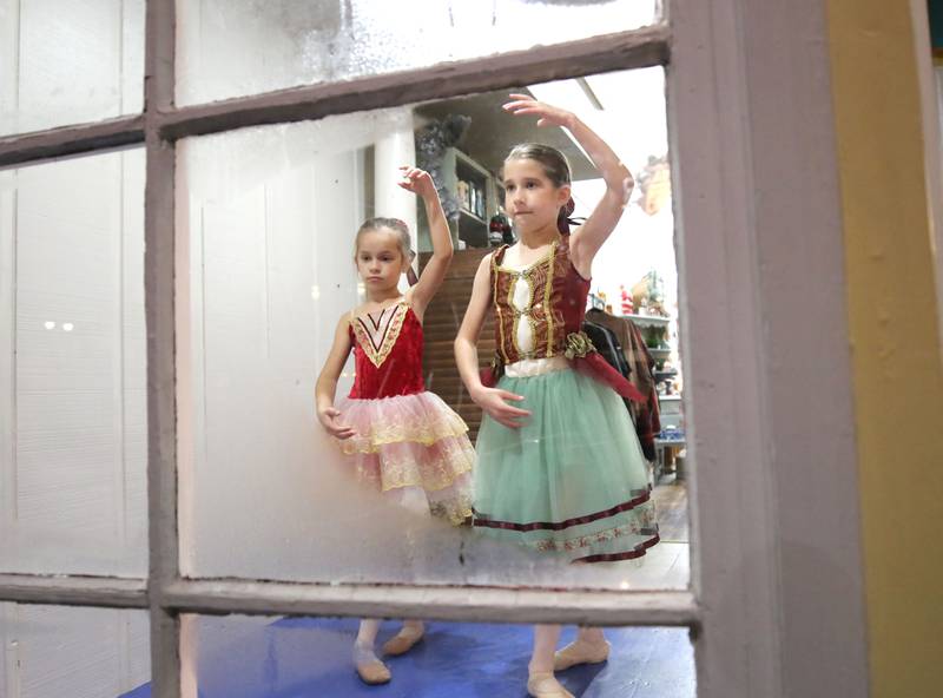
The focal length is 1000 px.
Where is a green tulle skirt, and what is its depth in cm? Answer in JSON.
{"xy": [565, 473], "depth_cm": 248.1}
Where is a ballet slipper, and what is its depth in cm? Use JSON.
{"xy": [580, 654], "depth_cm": 236.4}
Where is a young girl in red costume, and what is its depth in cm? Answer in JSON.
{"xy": [397, 394], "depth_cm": 274.1}
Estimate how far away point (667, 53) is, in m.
2.198
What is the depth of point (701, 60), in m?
2.165
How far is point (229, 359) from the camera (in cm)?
270.4
